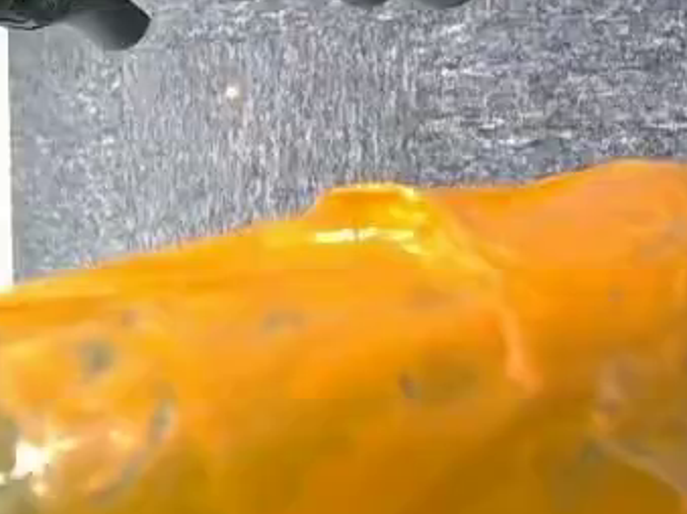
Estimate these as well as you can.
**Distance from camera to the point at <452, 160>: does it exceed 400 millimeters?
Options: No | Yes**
Yes

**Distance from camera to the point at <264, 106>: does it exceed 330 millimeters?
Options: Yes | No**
Yes

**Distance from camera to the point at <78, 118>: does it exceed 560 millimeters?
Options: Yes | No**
Yes

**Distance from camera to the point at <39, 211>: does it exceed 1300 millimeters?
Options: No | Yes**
No

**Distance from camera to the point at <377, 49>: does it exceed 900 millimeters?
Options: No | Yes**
No

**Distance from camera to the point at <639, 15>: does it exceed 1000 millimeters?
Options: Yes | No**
No

